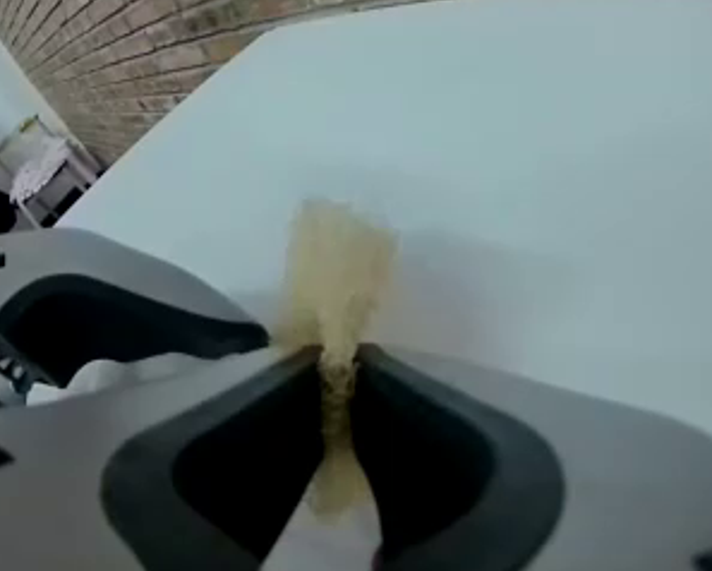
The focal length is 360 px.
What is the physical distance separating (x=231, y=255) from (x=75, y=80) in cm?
147.9

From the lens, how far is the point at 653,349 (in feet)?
0.36

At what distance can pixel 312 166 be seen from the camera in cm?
22.2

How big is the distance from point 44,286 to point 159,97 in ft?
3.06

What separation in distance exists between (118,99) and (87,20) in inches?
12.76

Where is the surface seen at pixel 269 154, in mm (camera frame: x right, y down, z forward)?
(-64, -93, 246)

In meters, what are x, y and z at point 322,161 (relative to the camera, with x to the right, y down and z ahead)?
(-0.021, -0.078, 0.221)

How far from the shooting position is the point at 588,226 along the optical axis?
0.453ft

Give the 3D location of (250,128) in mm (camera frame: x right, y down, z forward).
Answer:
(-92, -131, 279)

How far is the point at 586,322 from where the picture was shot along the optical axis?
12.3cm

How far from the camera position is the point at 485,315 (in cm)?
13.9

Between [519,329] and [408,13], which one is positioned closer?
[519,329]

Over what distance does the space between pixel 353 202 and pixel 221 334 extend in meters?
0.10

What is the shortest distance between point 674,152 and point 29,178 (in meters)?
2.32

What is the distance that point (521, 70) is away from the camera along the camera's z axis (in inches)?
7.94

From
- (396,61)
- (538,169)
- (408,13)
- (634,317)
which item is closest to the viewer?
(634,317)

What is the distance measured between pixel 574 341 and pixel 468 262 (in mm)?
52

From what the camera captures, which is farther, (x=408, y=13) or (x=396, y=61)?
(x=408, y=13)

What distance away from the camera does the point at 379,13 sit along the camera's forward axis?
1.083 ft

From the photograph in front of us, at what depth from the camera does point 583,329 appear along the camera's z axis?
0.401 ft

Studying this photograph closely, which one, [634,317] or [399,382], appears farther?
[634,317]

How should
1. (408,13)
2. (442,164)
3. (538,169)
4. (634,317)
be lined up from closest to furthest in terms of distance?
(634,317), (538,169), (442,164), (408,13)

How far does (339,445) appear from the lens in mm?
123
